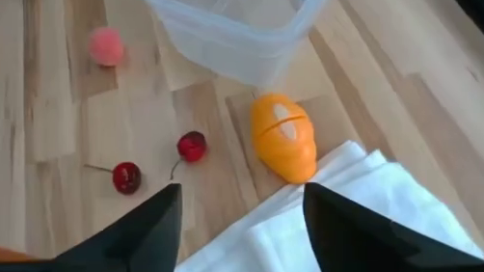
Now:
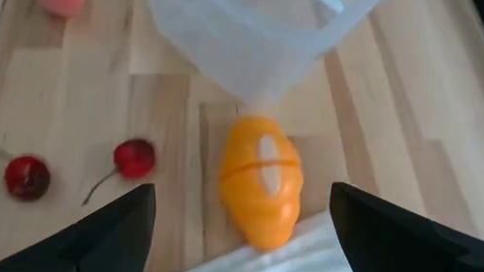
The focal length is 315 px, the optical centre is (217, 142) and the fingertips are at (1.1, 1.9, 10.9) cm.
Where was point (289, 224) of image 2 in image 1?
[311, 159]
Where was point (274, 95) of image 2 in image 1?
[276, 76]
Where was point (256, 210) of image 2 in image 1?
[285, 157]
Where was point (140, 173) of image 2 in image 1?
[198, 155]
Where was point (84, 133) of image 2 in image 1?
[152, 140]
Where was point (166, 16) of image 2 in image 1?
[187, 44]
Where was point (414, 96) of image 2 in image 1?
[387, 45]
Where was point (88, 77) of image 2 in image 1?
[142, 102]
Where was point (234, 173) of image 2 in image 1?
[261, 136]
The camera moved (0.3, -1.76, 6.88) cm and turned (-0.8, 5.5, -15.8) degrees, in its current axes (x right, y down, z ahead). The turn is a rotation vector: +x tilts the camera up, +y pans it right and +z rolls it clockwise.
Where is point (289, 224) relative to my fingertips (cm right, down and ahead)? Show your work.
In image 1: (311, 159)
Lens distortion: small
With the camera's turn undone = (311, 159) rotated by (0.8, -5.5, 15.8) degrees = (272, 175)
Parallax in y = 175 − 224 = -49 px
Pixels from centre = 175 − 142 = 33 px
Depth = (focal length × move down − pixels from centre × move ahead) ÷ parallax = (315 × (-1.76) − 33 × 6.88) ÷ (-49) = (-554.4 − 227.04) ÷ (-49) = -781.44 ÷ (-49) = 15.9 cm
Right of the camera = (x − centre x) × depth ÷ focal length = (289 − 217) × 15.9 ÷ 315 = 3.6 cm
Down from the camera = (y − centre y) × depth ÷ focal length = (224 − 142) × 15.9 ÷ 315 = 4.1 cm
Offset = (right, down, depth) − fingertips = (3.6, 4.1, 15.9) − (1.1, 1.9, 10.9) = (2.5, 2.2, 5.0) cm
Between the fingers? no
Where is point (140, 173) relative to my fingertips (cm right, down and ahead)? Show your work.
In image 1: (198, 155)
Lens distortion: small
With the camera's turn undone = (198, 155) rotated by (0.8, -5.5, 15.8) degrees = (166, 141)
Parallax in y = 141 − 173 = -32 px
Pixels from centre = 141 − 142 = -1 px
Depth = (focal length × move down − pixels from centre × move ahead) ÷ parallax = (315 × (-1.76) − (-1) × 6.88) ÷ (-32) = (-554.4 − (-6.88)) ÷ (-32) = -547.52 ÷ (-32) = 17.1 cm
Right of the camera = (x − centre x) × depth ÷ focal length = (140 − 217) × 17.1 ÷ 315 = -4.2 cm
Down from the camera = (y − centre y) × depth ÷ focal length = (173 − 142) × 17.1 ÷ 315 = 1.7 cm
Offset = (right, down, depth) − fingertips = (-4.2, 1.7, 17.1) − (1.1, 1.9, 10.9) = (-5.3, -0.2, 6.2) cm
Between the fingers? no
